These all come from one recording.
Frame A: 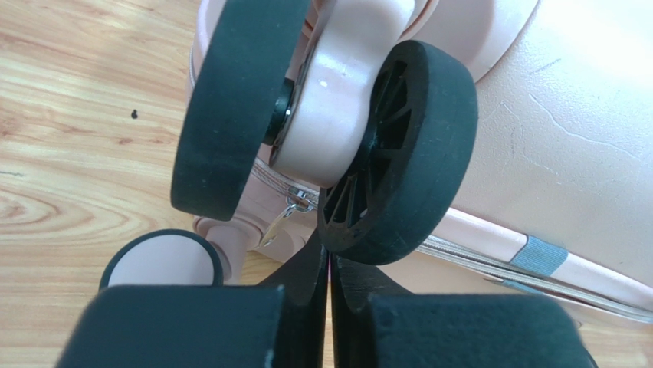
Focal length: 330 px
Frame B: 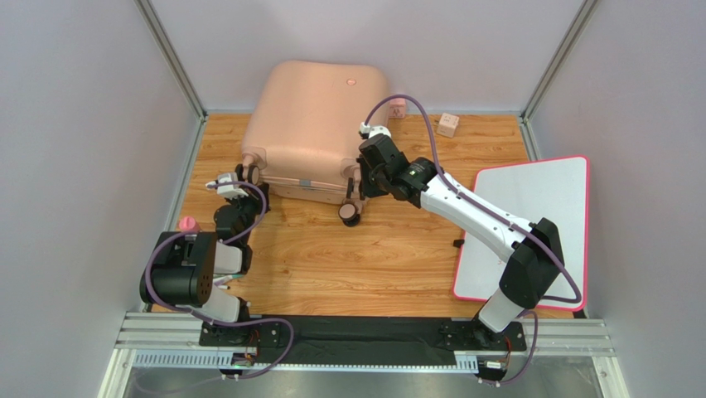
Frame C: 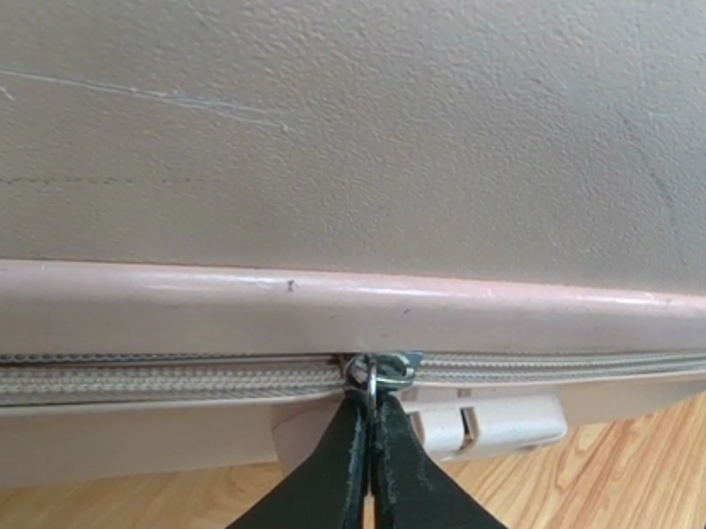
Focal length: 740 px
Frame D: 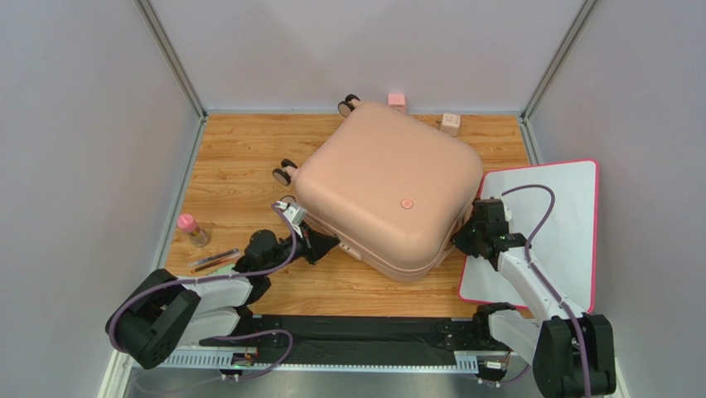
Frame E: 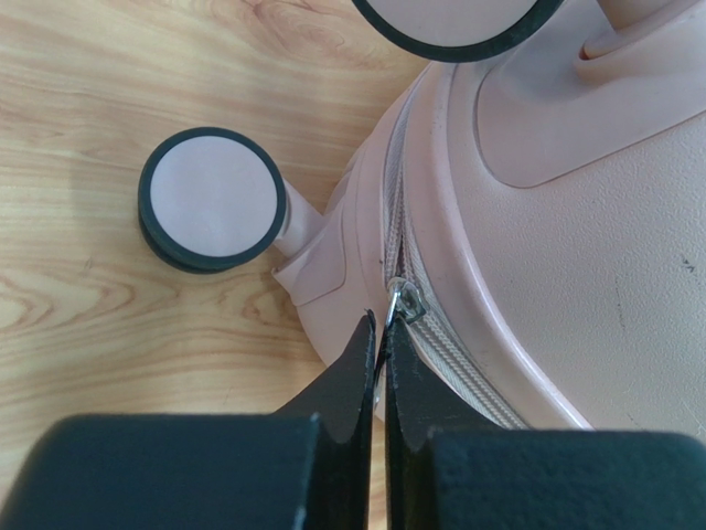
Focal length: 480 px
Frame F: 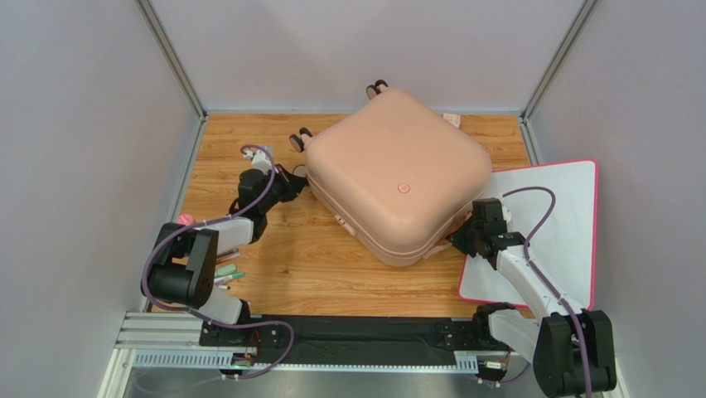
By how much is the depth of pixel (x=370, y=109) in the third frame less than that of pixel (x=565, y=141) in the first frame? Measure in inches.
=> 1.7 inches
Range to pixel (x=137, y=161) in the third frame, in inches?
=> 3.1 inches
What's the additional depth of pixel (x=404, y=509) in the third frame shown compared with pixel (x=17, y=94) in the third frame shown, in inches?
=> 0.8 inches
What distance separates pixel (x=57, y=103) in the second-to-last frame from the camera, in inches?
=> 8.2 inches
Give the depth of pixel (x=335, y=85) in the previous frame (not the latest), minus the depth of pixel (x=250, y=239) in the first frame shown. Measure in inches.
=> 4.0 inches
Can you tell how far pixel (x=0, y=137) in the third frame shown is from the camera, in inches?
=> 2.8 inches
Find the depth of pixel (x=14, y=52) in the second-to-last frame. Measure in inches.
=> 8.0 inches
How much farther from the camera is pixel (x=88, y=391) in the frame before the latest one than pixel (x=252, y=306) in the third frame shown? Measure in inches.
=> 3.4 inches
